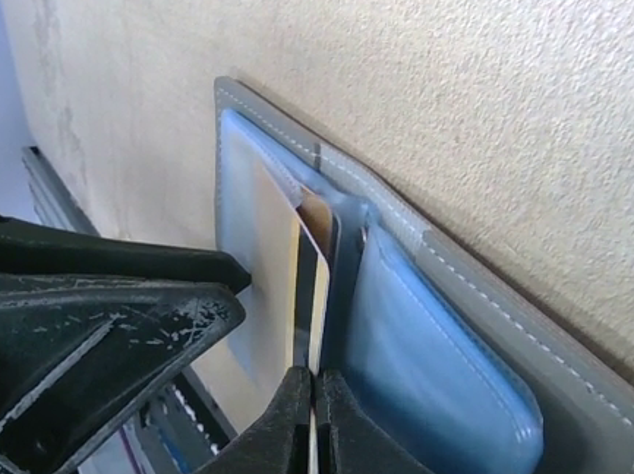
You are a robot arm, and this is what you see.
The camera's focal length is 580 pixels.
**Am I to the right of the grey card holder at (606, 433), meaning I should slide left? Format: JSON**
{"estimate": false}

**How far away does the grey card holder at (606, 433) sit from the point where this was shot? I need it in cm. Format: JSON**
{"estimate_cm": 9.3}

